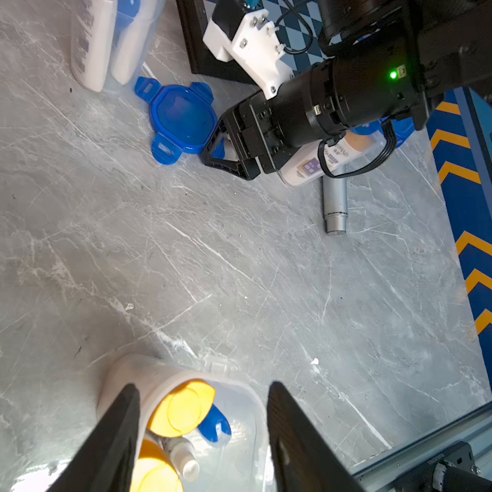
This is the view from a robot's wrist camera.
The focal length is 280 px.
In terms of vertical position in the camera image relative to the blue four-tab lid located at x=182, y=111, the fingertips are further down.
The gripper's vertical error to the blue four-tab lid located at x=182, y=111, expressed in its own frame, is 6.9cm up.
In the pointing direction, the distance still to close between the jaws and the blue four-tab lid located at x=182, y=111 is 29.7cm.
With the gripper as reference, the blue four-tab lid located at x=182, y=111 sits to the left.
